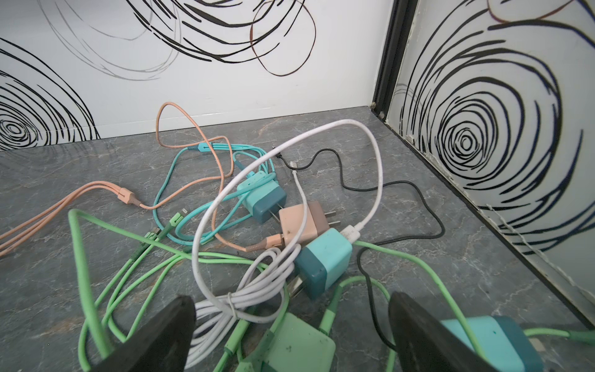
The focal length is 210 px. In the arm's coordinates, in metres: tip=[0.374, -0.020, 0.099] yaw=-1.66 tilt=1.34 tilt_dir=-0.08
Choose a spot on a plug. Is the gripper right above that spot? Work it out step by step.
Plug: pixel (323, 259)
Spot straight below the gripper: (294, 348)
Gap right in the image ≈ 0.025 m
Gap up in the image ≈ 0.049 m
Image right, in the arm's axes = (cos(yaw), sin(yaw)) = (cos(-1.66), sin(-1.66)) = (-0.089, -0.996)
Image up, in the arm's axes = (-sin(yaw), cos(yaw)) = (0.996, -0.089)
Move = gap right × image right + gap up × image up = 0.025 × (-0.089, -0.996) + 0.049 × (0.996, -0.089) = (0.047, -0.029) m
New position = tip + move = (0.374, -0.020) + (0.047, -0.029) = (0.421, -0.049) m
Distance to move = √(0.047² + (-0.029)²) = 0.055 m
Lined up (within 0.02 m)? 0.055 ≥ 0.02, so no
